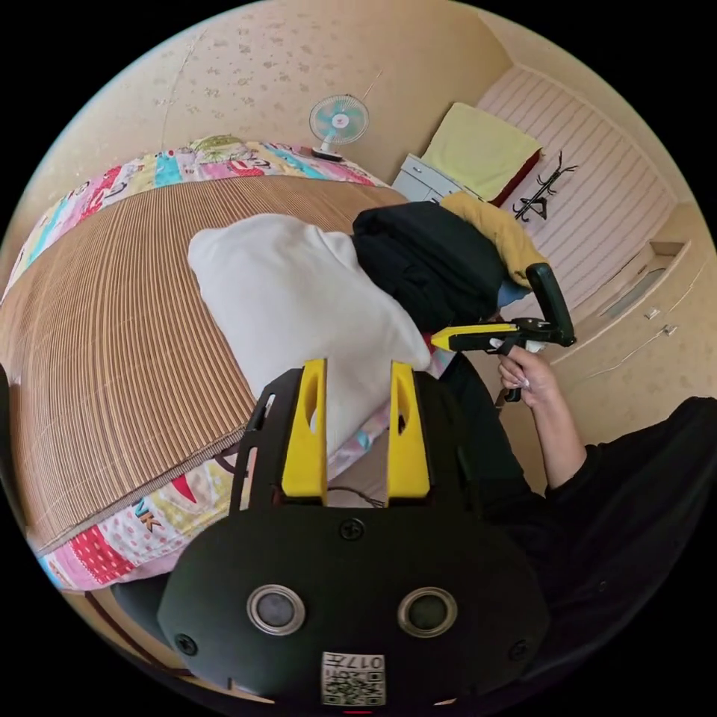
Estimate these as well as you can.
Q: Is pixel <277, 449> more remote from the camera than pixel <233, 401>?
A: No.
Q: Can you tell if pixel <332, 249> is closer to the camera than pixel <183, 433>?
A: No.
Q: What's the spatial distance between pixel <209, 265> and pixel <183, 433>? Measure in cm.
A: 24.2
Q: Pixel <335, 405> — depth? Measure in cm.
A: 22.9
Q: Say the depth of pixel <209, 265>. Measure in cm.
A: 24.6
Q: What distance separates pixel <276, 267> from the camera? Measure in cm.
A: 26.5
Q: Kindly provide the distance between pixel <233, 401> and pixel <332, 249>. Measure in cm.
A: 28.9
